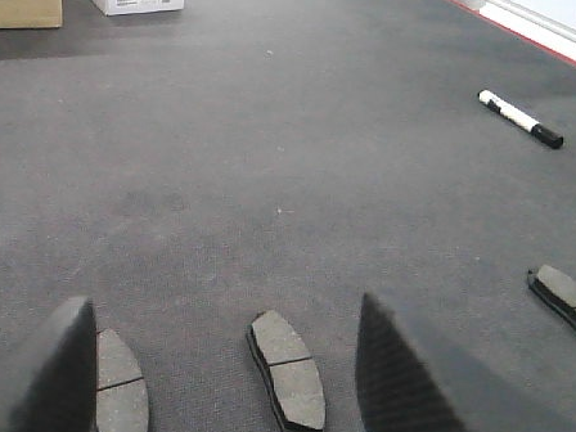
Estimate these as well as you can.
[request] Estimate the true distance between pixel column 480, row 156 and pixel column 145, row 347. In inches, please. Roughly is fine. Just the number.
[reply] 18
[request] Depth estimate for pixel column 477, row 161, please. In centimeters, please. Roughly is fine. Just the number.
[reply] 73
